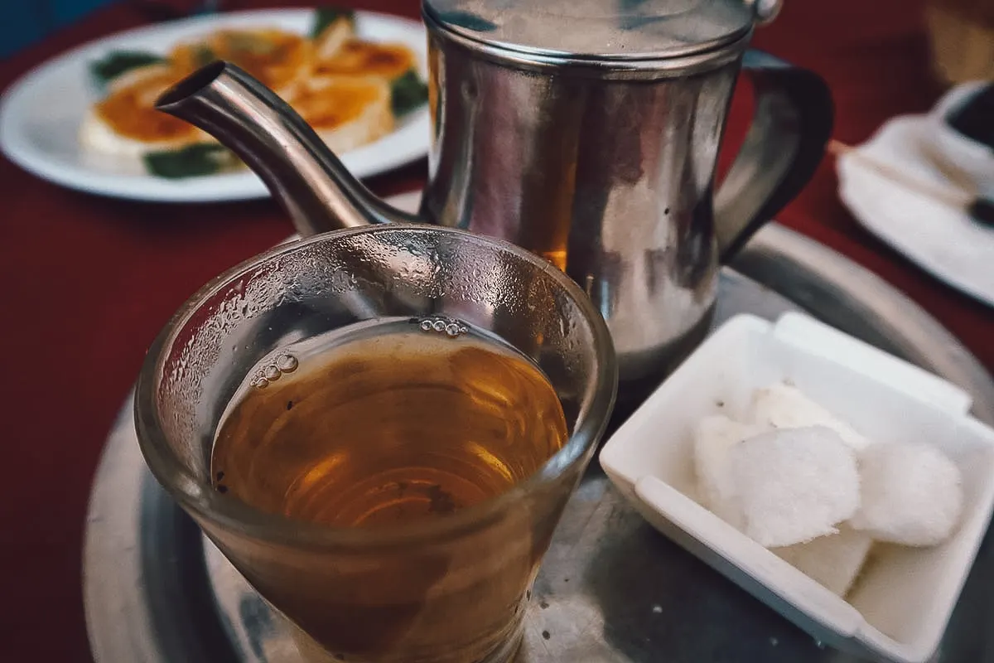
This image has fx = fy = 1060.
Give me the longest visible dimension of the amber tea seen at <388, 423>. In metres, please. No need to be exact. 0.06
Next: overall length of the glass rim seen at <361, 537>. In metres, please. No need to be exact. 0.07
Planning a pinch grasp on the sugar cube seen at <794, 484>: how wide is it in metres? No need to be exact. 0.02
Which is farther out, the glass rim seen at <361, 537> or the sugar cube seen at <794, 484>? sugar cube
